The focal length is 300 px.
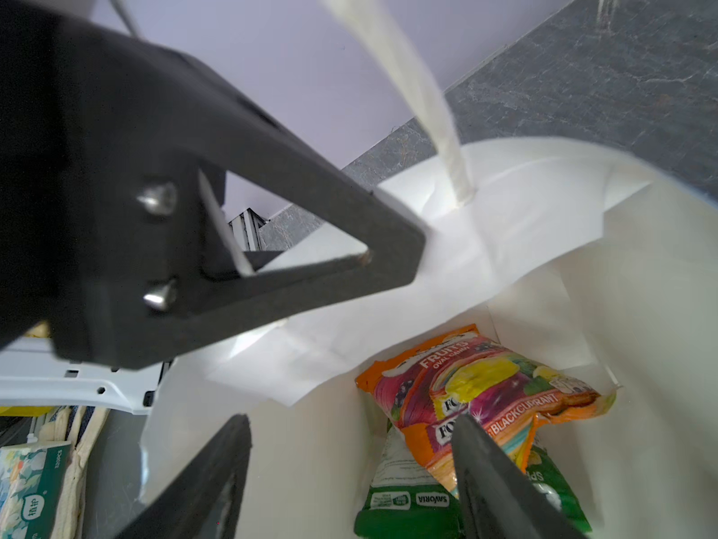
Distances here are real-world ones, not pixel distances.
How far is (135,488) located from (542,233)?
590 mm

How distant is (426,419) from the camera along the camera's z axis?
8.23 inches

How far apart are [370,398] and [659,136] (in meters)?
0.405

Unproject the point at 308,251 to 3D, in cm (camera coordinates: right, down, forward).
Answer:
(-1.4, -0.5, 8.1)

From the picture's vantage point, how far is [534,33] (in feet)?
1.522

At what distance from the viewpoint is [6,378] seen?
232mm

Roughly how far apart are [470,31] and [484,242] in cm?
51.4

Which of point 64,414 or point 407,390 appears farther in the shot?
point 64,414

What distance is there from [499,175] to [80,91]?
86 mm

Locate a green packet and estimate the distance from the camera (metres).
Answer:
[403, 505], 0.211 metres

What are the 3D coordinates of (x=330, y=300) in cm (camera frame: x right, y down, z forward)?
(-0.8, 0.7, 7.9)

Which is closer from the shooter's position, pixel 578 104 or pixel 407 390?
pixel 407 390

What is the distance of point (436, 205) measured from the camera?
0.081m

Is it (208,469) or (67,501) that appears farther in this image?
(67,501)

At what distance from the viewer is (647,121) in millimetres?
348

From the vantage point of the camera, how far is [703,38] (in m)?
0.361

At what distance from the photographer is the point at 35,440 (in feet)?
1.655

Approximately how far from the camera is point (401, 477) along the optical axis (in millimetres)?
221

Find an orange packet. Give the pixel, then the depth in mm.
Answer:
(475, 386), 205 mm
